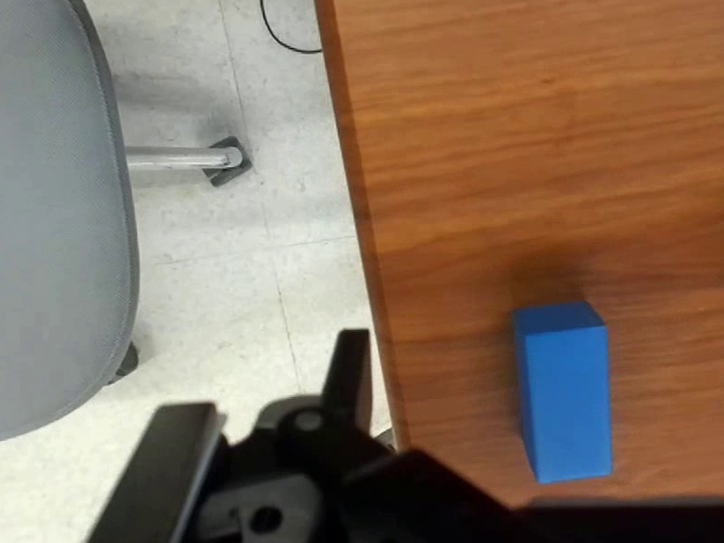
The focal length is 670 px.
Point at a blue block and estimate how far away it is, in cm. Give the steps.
Location: (562, 335)
Edge pixels: (558, 304), (572, 478)
Size in pixels = √((572 - 558)² + (478 - 304)²) = 175 px
Physical size ≈ 6.6 cm
Distance = focal length · physical size / size in pixels = 670 · 6.6 / 175 = 25.3 cm
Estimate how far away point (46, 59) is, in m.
0.513
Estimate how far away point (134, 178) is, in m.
0.963
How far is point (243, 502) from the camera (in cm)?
11.1
